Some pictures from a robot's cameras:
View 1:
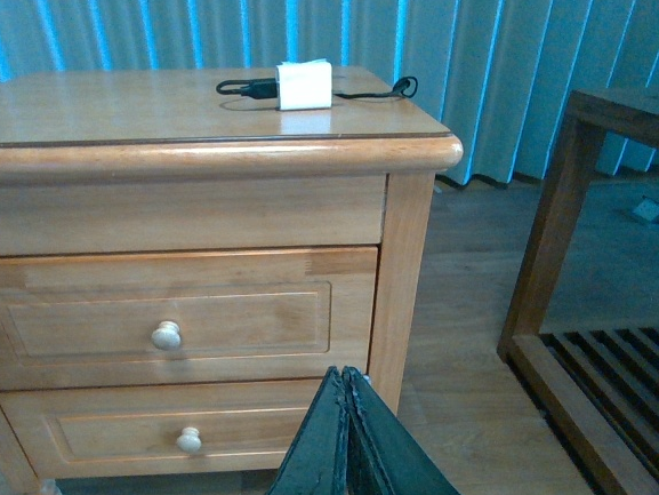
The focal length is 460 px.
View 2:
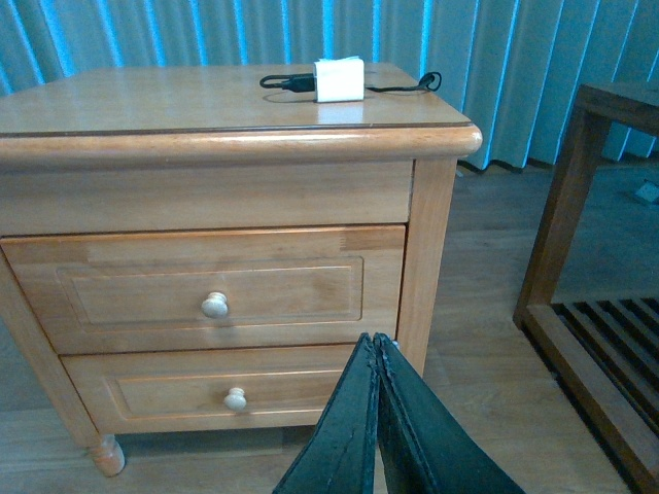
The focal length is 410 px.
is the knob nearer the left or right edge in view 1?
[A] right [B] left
B
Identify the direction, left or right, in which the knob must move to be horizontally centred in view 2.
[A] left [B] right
B
